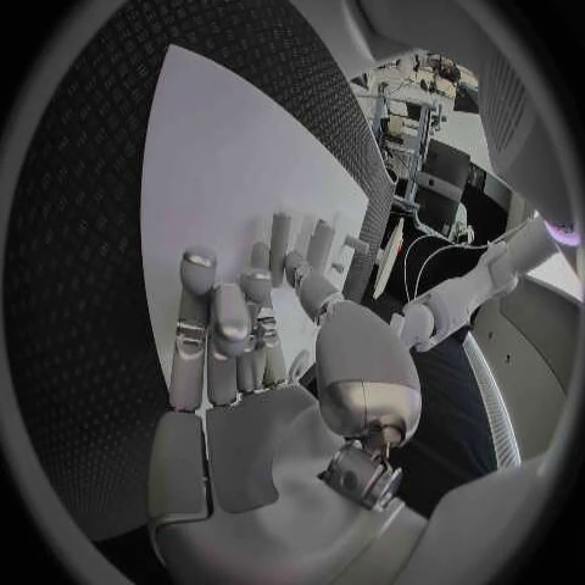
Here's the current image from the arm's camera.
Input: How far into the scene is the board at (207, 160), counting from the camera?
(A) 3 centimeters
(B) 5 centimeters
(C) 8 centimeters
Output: C
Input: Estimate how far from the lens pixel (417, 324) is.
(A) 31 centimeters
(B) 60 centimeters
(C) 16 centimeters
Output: A
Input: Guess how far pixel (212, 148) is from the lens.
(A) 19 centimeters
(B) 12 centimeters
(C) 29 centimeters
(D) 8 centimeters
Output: D
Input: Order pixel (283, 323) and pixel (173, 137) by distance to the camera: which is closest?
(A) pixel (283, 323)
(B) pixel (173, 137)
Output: B
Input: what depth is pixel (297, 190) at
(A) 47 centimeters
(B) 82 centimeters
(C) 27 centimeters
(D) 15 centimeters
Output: D
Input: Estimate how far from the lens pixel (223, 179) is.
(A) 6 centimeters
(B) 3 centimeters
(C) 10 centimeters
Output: C
